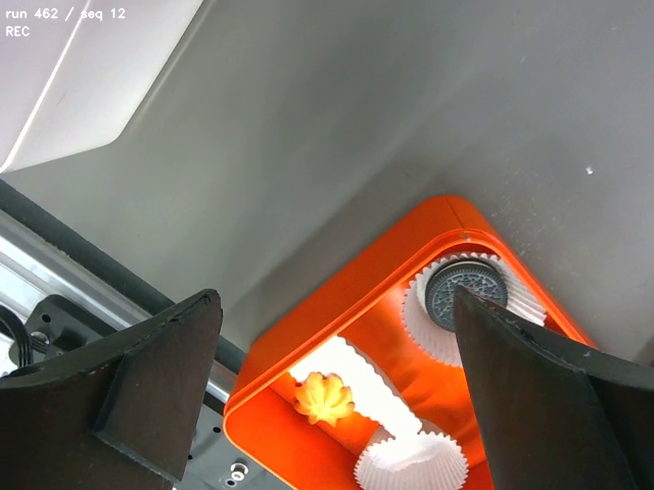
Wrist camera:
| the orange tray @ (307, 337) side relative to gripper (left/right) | left |
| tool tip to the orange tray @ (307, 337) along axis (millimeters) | 14 |
